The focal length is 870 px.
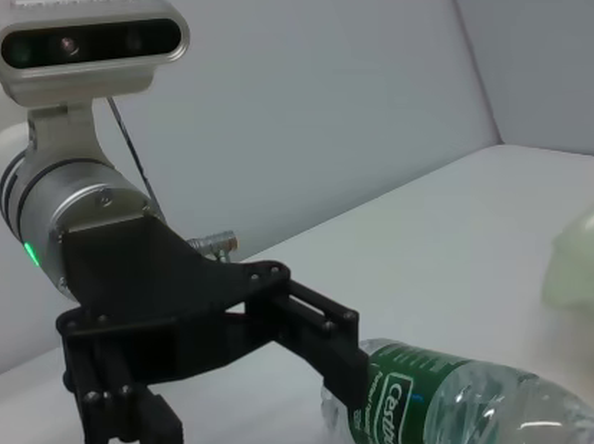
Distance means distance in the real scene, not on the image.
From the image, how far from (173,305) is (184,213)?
540 millimetres

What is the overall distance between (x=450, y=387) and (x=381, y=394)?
1.46 inches

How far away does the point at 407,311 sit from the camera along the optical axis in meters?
0.609

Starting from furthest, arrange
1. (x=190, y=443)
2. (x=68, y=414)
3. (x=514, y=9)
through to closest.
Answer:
(x=514, y=9) → (x=68, y=414) → (x=190, y=443)

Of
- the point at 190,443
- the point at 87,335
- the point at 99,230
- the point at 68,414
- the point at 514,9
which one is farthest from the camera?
the point at 514,9

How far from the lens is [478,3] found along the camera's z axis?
2.735 ft

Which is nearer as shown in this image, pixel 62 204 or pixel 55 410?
pixel 62 204

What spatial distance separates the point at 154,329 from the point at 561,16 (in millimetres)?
539

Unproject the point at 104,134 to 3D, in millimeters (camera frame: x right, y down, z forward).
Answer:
(-182, -83, 823)

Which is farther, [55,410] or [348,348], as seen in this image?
[55,410]

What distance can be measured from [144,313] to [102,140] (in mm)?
533

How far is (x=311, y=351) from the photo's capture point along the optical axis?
33.9cm

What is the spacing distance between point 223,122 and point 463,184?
9.40 inches

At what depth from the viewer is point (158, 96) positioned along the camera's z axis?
2.718 feet

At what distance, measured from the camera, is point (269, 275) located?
13.73 inches

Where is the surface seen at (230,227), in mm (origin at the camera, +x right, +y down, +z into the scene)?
(-66, 6, 870)

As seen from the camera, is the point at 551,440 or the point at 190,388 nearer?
the point at 551,440

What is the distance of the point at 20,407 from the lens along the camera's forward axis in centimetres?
69.9

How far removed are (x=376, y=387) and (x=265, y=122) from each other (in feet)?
1.598

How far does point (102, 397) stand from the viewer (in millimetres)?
293

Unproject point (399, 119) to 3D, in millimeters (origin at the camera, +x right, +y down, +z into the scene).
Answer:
(104, -104, 887)

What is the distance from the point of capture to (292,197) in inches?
34.60

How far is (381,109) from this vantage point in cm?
88.1
